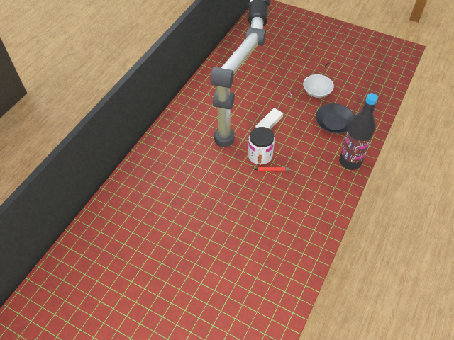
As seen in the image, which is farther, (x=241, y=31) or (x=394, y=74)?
(x=241, y=31)

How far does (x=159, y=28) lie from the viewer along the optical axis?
3.28m

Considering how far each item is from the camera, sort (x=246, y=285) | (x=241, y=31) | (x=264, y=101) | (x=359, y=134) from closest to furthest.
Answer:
(x=246, y=285)
(x=359, y=134)
(x=264, y=101)
(x=241, y=31)

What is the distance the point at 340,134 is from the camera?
1.65m

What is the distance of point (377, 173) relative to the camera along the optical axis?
2.55 meters

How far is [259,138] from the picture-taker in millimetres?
1508

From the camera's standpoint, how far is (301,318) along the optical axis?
4.185 ft

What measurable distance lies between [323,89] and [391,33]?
1.76m

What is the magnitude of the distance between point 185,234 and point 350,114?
735 millimetres

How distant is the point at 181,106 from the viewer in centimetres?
173.6

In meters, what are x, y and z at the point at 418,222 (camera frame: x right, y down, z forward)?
(0.957, 0.265, 2.370)

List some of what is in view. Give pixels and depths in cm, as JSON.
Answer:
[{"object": "marker", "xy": [272, 168], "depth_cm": 155.5}, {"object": "bottle", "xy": [359, 135], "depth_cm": 142.6}]

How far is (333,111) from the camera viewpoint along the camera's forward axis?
1708mm

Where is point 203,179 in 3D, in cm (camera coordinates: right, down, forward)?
(-7.8, 3.1, 154.5)

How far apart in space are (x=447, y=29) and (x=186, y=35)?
234.3 centimetres

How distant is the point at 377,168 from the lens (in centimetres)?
256.6

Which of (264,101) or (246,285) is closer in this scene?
(246,285)

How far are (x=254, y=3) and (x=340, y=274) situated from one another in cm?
128.9
